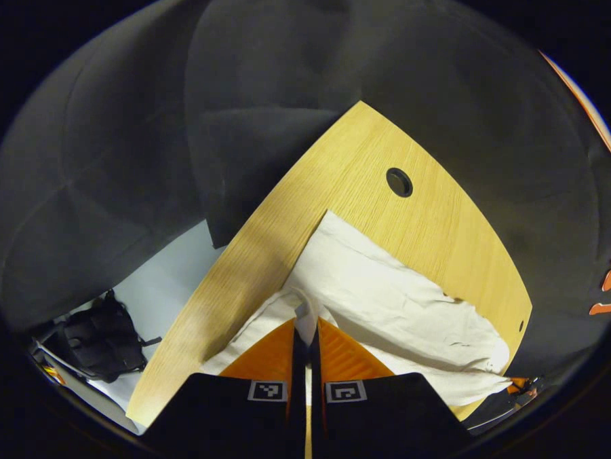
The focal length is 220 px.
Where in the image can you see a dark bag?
(100,337)

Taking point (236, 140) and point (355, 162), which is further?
point (236, 140)

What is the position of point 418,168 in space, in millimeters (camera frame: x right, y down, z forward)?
(242, -150, 403)

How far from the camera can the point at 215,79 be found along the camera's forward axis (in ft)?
0.862

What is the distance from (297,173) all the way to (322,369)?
279 millimetres

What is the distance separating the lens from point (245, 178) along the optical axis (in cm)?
56.0

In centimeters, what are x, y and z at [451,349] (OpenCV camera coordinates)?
(28.9, 26.7, 29.3)

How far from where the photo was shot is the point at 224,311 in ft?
0.714

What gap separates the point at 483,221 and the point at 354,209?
1.426 ft

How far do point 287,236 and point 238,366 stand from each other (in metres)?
0.204

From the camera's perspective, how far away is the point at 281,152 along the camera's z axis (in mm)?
518

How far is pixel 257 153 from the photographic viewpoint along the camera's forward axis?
0.492 m

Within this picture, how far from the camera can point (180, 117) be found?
30.5cm

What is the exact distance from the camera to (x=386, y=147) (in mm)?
388

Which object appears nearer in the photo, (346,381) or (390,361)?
(346,381)

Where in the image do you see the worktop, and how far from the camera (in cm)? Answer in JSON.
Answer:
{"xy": [436, 228], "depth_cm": 36.8}

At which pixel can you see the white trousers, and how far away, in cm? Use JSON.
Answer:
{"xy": [395, 303], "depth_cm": 28.7}

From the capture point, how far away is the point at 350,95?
38.5cm

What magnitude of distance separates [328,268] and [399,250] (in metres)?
0.133
